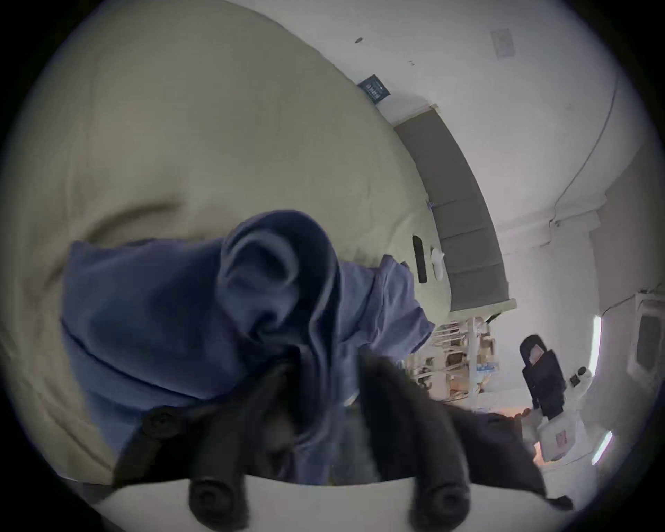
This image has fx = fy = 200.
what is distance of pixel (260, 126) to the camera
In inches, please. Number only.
7.2

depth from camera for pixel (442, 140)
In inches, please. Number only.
31.6

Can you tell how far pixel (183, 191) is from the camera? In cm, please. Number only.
11.2

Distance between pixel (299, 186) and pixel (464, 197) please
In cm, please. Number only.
86.5

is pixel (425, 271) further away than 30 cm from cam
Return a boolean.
True

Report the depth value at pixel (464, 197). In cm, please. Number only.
74.4

